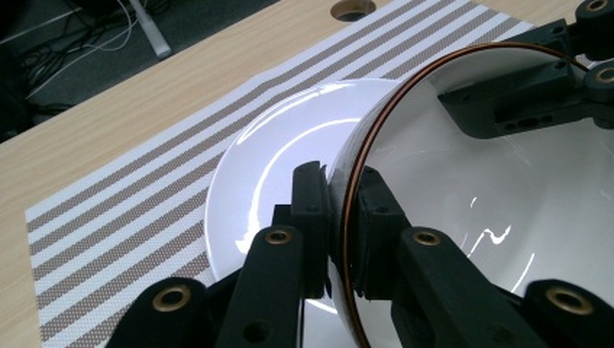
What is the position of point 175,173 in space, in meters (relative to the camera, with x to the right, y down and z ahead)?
(-0.104, -0.001, 0.250)

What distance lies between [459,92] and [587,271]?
84 millimetres

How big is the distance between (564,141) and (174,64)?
0.343 m

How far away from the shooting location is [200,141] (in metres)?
0.265

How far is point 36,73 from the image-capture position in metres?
1.564

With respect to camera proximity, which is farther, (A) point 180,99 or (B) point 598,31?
(A) point 180,99

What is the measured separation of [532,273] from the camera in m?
0.127

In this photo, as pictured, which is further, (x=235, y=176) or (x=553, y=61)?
(x=235, y=176)

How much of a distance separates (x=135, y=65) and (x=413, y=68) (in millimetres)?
1570

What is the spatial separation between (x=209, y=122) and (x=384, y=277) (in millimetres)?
238

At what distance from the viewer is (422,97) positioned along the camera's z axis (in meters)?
0.108

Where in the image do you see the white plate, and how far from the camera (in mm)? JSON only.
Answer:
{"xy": [275, 145], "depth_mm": 234}

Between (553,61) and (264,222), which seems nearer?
(553,61)

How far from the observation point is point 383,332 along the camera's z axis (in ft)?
0.352

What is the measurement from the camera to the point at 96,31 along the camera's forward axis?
172.4 cm

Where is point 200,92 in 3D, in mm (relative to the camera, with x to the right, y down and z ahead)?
(-103, -79, 303)

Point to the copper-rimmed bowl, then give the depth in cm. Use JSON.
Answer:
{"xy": [491, 189], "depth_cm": 13.8}

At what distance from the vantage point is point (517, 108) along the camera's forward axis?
9.2 centimetres

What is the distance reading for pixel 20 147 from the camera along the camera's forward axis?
29.9cm
